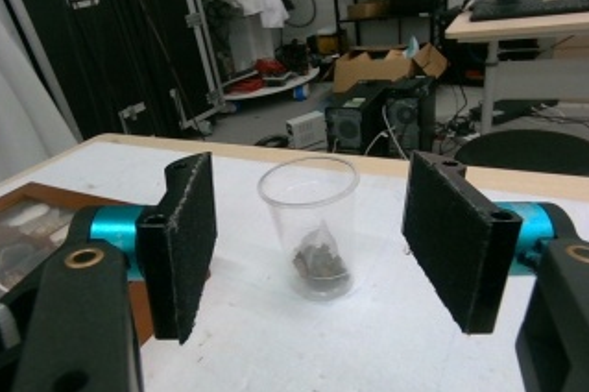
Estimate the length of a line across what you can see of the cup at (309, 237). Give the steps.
Actual span ~ 10.6 cm
Endpoints: (309, 158), (309, 296)
Span in pixels = 296 - 158 = 138 px
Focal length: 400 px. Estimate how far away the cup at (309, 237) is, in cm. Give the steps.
Depth = focal length * actual span / span in pixels = 400 * 10.6 / 138 = 30.7 cm
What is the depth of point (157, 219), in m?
0.079
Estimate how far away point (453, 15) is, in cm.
244.4
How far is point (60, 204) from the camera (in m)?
0.414
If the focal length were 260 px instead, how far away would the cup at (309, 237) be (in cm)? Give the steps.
Depth = focal length * actual span / span in pixels = 260 * 10.6 / 138 = 20.0 cm
